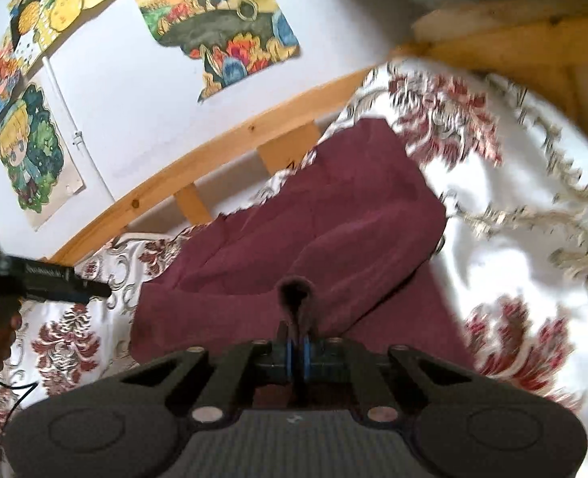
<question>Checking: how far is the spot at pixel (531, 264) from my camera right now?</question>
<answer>Around 15.4 cm.</answer>
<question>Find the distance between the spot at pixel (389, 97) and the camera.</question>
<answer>Around 36.2 cm.</answer>
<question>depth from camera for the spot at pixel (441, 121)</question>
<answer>Around 29.6 cm.</answer>
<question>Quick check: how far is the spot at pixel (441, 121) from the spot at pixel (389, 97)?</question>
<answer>Around 9.6 cm.</answer>
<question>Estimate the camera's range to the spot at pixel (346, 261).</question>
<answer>Around 28.1 cm.</answer>
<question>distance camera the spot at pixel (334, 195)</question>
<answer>Around 34.5 cm.</answer>
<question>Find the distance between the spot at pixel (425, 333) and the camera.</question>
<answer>Around 18.5 cm.</answer>
